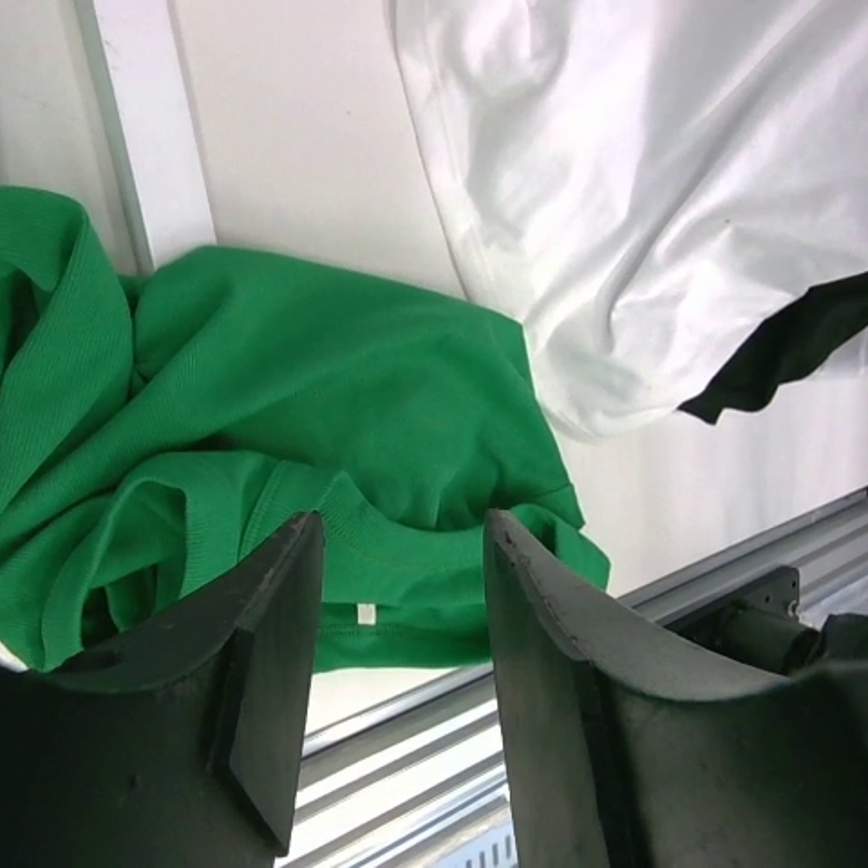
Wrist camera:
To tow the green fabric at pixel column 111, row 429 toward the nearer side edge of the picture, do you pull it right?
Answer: no
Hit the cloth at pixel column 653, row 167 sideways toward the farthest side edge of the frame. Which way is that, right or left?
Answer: left
